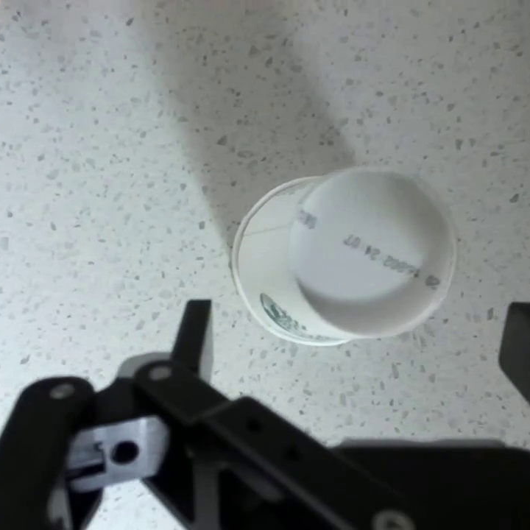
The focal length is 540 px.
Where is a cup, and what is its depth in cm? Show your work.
Position in the image: (344, 247)
Endpoints: (331, 173), (357, 338)
Size in the image = √((357 - 331)² + (338 - 173)²) = 167 px
Physical size ≈ 5.0 cm
Distance = focal length · physical size / size in the image = 540 · 5.0 / 167 = 16.2 cm
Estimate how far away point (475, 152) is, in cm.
26.0
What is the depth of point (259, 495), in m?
0.08
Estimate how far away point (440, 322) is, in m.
0.26
